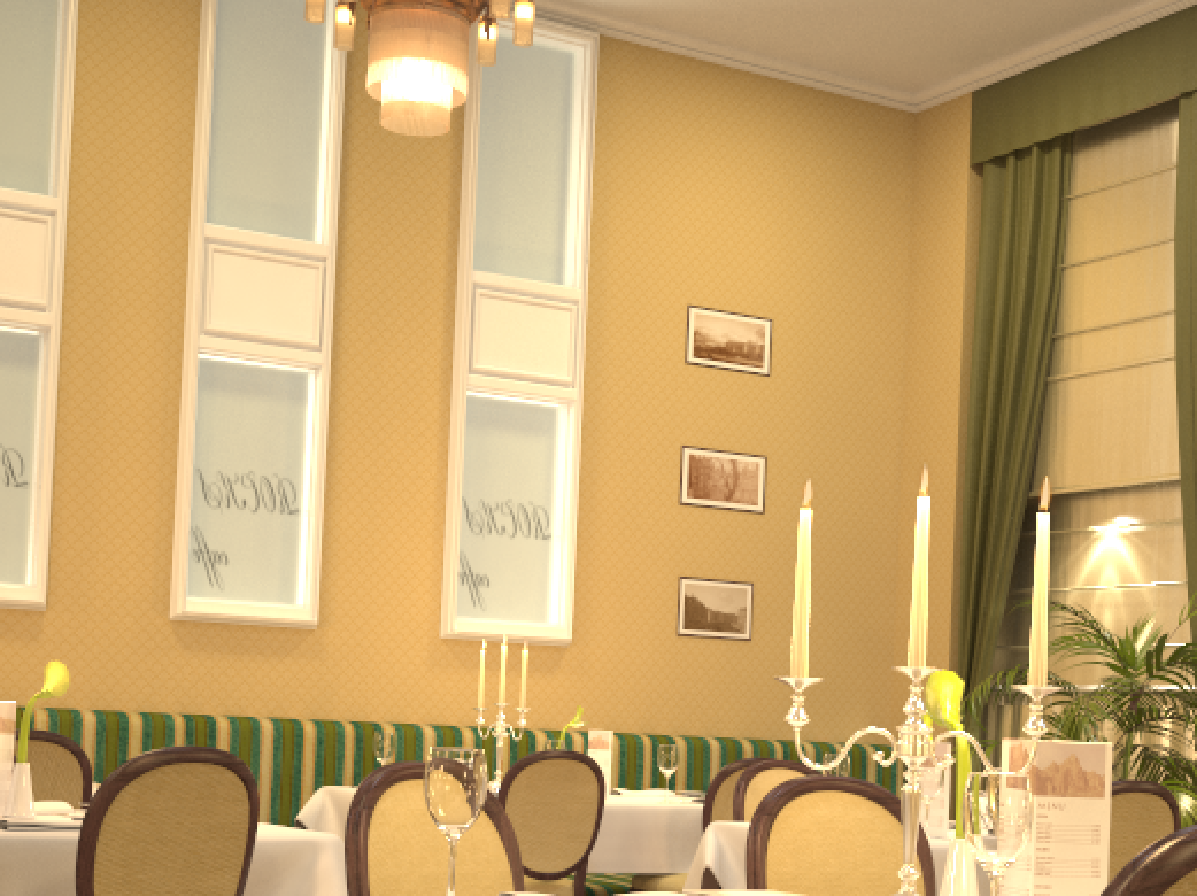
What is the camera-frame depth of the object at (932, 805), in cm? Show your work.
Edges: (934, 761), (933, 838)
Real size across the line of sight ≈ 21.9 cm
Apparent size = √((934 − 933)² + (838 − 761)²) = 77 px
Focal length ≈ 2040 px
Distance = focal length × real size / apparent size = 2040 × 21.9 / 77 = 580.2 cm
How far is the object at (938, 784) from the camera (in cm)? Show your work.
Edges: (937, 740), (933, 837)
Real size across the line of sight ≈ 28.9 cm
Apparent size = √((937 − 933)² + (837 − 740)²) = 97 px
Distance = focal length × real size / apparent size = 2040 × 28.9 / 97 = 607.8 cm
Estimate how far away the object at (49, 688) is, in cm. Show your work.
Edges: (55, 659), (13, 817)
Real size across the line of sight ≈ 38.6 cm
Apparent size = √((55 − 13)² + (817 − 659)²) = 163 px
Distance = focal length × real size / apparent size = 2040 × 38.6 / 163 = 483.1 cm
